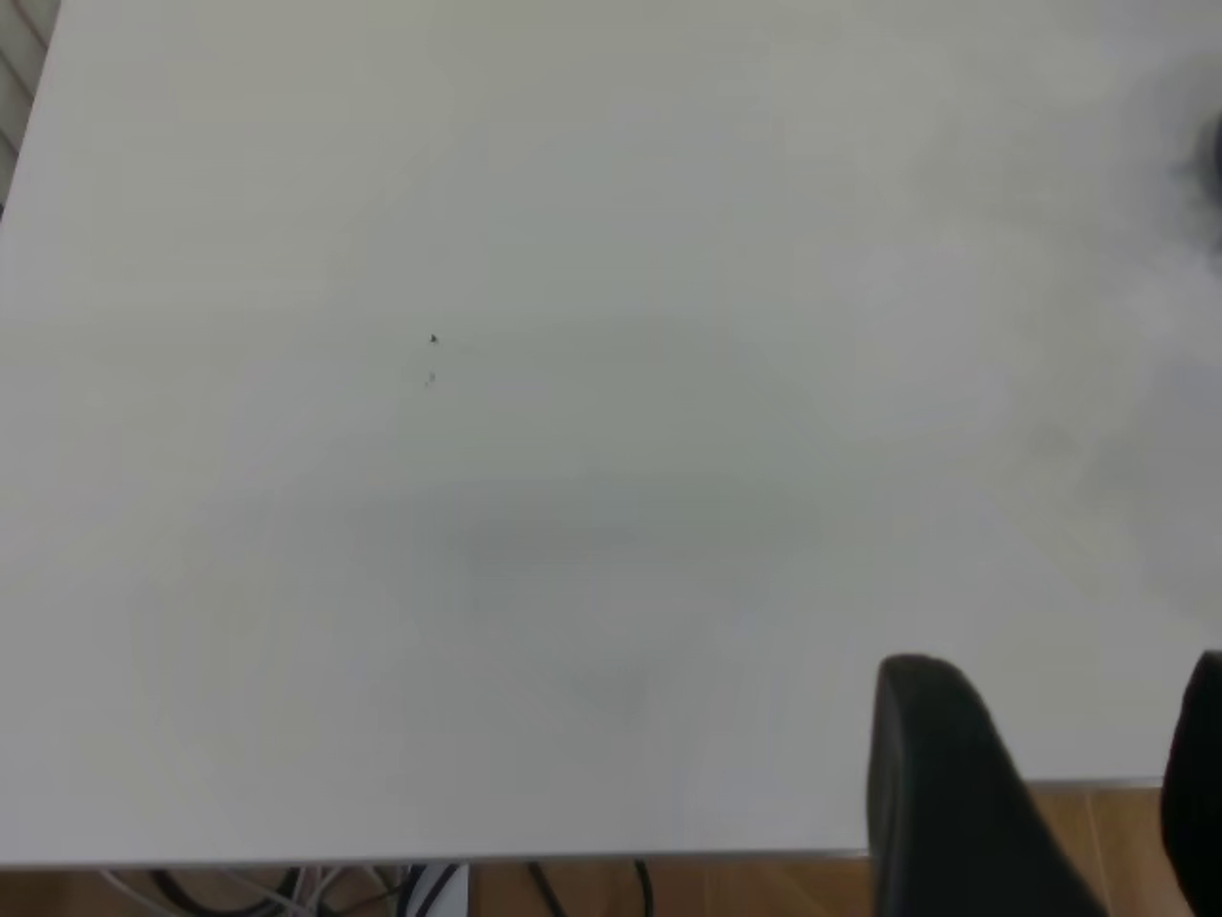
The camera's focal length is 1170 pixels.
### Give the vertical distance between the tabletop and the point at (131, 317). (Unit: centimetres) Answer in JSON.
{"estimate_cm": 0.0}

